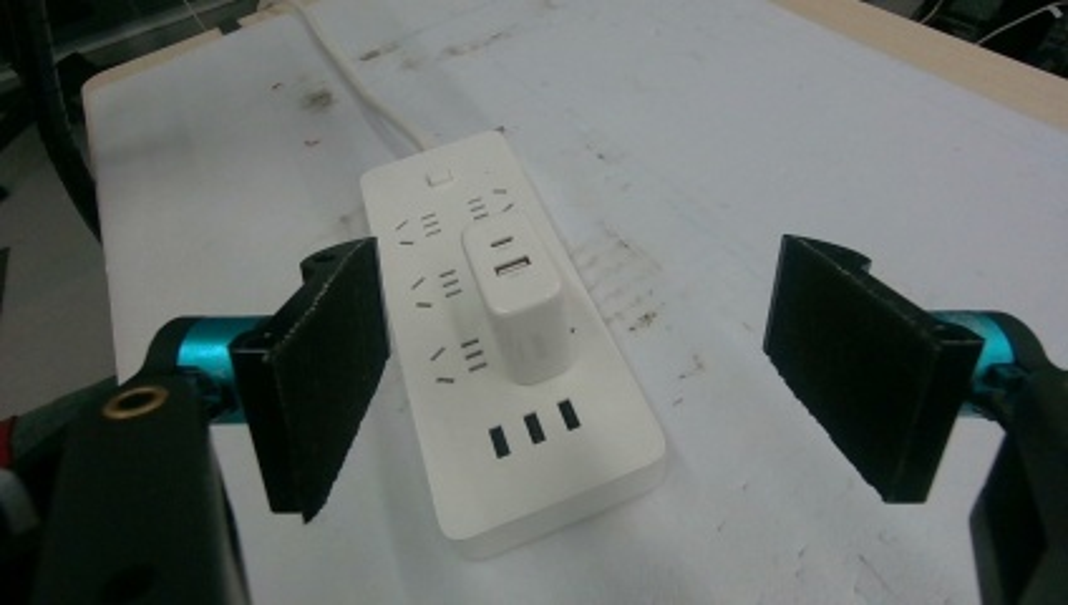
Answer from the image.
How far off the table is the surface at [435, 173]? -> 1.2 inches
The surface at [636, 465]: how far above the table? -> 1.2 inches
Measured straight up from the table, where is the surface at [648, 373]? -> 0.0 inches
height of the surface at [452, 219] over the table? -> 1.2 inches
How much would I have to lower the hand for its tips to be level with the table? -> 5.0 inches
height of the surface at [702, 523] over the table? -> 0.0 inches
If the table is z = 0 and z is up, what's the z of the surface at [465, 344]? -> 1.2 inches
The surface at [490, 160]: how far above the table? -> 1.2 inches
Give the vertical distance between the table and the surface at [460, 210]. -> 1.2 inches
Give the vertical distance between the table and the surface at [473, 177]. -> 1.2 inches
